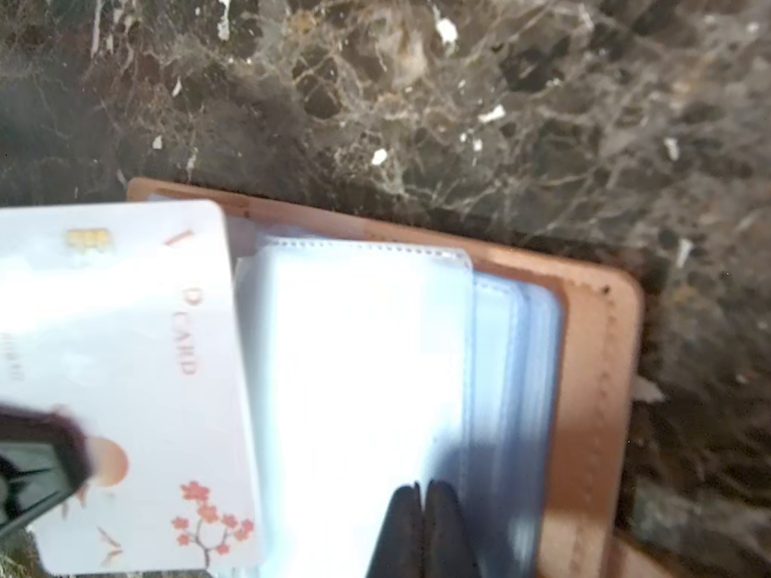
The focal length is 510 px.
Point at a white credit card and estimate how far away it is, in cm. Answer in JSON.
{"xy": [98, 289], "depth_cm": 10.4}
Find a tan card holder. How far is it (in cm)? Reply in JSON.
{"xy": [599, 292], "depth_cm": 8.0}
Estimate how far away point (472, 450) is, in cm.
9.0
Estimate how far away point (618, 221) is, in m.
0.084
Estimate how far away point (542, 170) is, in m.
0.092
